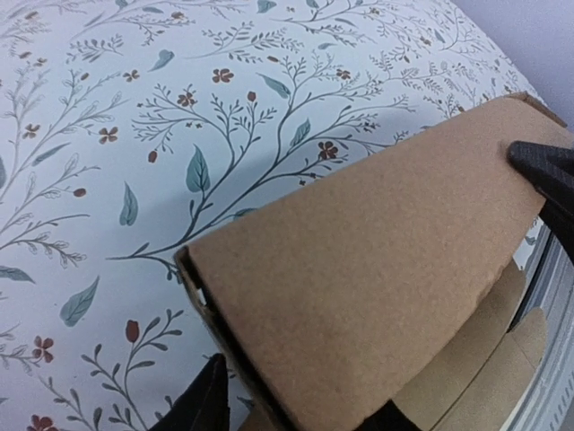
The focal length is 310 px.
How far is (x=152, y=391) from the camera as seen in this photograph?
124 mm

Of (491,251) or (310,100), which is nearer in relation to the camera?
(491,251)

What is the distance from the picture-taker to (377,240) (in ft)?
0.211

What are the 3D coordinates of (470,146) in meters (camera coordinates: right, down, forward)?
(0.064, -0.022, 0.091)

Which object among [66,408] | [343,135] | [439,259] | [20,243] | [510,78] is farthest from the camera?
[510,78]

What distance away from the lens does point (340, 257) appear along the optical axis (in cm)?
6.1

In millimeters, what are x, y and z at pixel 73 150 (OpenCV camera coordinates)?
(-133, -38, 159)

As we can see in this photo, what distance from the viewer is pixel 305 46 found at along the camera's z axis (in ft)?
0.811

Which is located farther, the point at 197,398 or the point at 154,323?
the point at 154,323

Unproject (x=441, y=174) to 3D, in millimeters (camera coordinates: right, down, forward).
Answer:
(45, -11, 80)

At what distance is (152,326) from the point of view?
137 millimetres

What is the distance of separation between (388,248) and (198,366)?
120 millimetres

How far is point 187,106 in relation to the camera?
0.191 m

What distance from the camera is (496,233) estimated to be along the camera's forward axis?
6.6 cm

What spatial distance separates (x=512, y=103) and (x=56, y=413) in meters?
0.290

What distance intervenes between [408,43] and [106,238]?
359mm

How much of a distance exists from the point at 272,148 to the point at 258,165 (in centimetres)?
1.6

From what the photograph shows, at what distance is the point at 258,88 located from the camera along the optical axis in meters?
0.212

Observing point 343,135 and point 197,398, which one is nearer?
point 197,398

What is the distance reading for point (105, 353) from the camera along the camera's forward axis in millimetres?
125

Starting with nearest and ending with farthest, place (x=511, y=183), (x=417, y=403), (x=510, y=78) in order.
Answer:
(x=511, y=183), (x=417, y=403), (x=510, y=78)

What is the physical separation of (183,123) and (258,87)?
0.210ft

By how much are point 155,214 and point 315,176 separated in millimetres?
101
